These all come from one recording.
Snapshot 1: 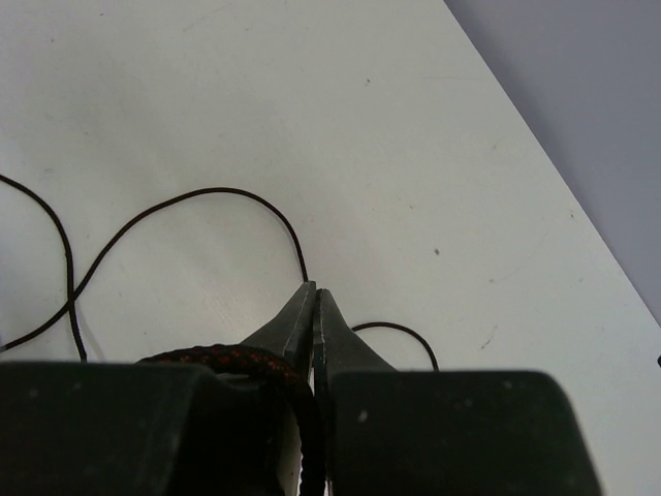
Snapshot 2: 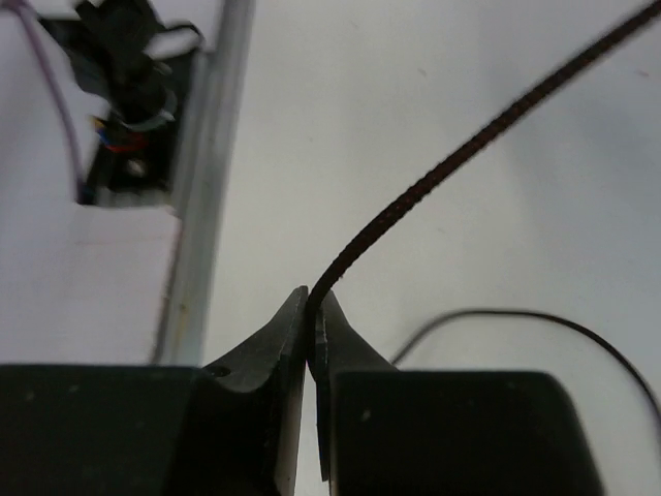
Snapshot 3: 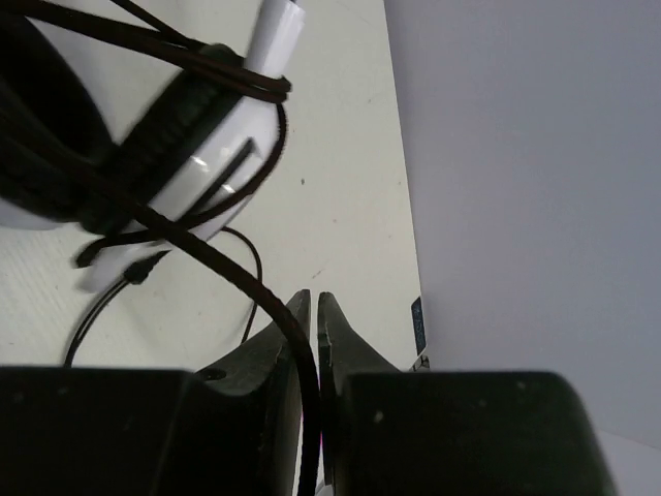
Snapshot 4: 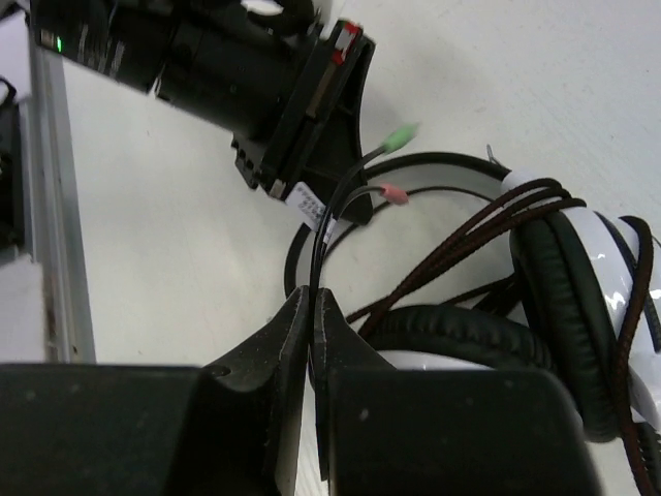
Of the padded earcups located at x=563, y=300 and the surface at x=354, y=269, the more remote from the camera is the surface at x=354, y=269.
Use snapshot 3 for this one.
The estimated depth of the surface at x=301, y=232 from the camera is 46.2 centimetres.
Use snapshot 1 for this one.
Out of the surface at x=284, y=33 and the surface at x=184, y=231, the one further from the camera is the surface at x=284, y=33.
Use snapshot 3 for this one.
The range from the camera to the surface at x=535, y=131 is 48.9 centimetres.
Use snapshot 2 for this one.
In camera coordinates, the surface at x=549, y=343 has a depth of 30.6 centimetres.
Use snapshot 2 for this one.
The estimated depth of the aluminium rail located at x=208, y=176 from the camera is 40.5 centimetres.
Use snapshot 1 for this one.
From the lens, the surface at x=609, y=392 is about 46.8 centimetres away.
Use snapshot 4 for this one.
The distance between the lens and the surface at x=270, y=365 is 7.8 centimetres.
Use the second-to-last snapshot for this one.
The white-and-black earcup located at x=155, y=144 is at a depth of 15.2 centimetres.
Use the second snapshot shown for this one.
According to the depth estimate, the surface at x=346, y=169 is 39.1 centimetres from the camera.
